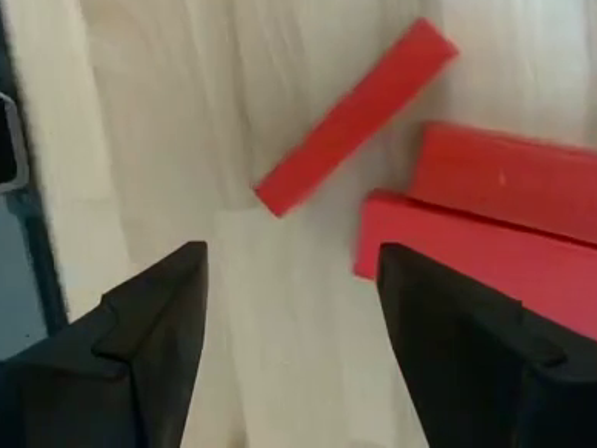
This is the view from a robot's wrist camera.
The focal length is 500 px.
In the pointing direction, the distance still to close between the jaws and the thin red bar is 52 millimetres.
The in-plane displacement between the gripper axis and the thin red bar amounts to 21 millimetres right and 17 millimetres up.
